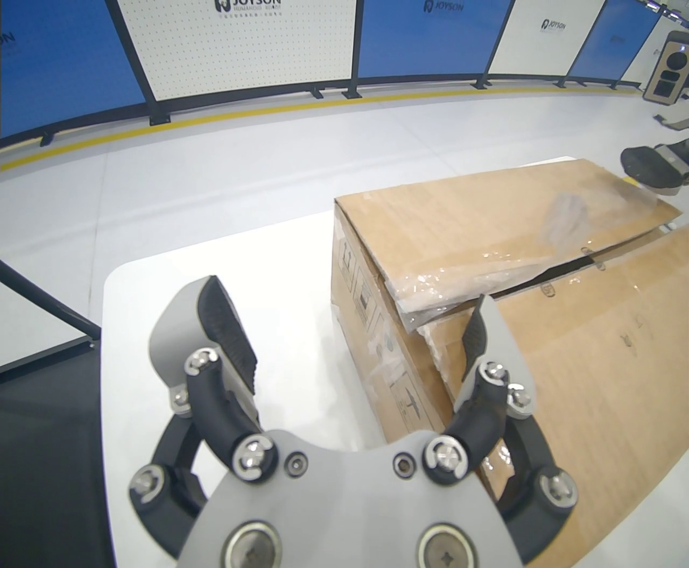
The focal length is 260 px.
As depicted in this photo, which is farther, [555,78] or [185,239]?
[555,78]

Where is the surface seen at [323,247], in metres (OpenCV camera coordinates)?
(-0.040, -0.055, 0.381)

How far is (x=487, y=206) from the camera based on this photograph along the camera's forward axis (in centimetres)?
20.1

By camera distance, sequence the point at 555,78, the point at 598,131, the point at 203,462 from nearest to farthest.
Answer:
the point at 203,462 → the point at 598,131 → the point at 555,78

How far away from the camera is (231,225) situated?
1.224 meters

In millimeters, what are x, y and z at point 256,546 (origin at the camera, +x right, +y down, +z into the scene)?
(-18, 50, 46)

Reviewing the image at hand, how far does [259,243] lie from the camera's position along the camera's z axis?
14.74 inches

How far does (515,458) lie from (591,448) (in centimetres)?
7.3

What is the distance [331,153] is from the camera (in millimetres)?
1624

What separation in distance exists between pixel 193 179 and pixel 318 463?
1.712m

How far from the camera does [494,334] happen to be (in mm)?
99

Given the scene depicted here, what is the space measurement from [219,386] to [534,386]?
0.322ft

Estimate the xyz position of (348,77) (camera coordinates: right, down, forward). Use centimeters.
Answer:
(-2.3, -167.7, 201.5)

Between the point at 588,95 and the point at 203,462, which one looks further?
the point at 588,95

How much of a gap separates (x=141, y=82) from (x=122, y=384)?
2.143m

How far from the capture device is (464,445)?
0.201 ft

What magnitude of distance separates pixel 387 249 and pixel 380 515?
0.132 metres

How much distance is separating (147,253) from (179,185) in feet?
1.585

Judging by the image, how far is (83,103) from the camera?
142.8cm

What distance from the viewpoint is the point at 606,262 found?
158 millimetres

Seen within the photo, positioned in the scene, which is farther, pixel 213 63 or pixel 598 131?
pixel 598 131

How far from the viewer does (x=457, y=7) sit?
6.126 ft

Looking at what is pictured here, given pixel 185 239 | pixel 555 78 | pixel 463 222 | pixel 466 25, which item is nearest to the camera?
pixel 463 222
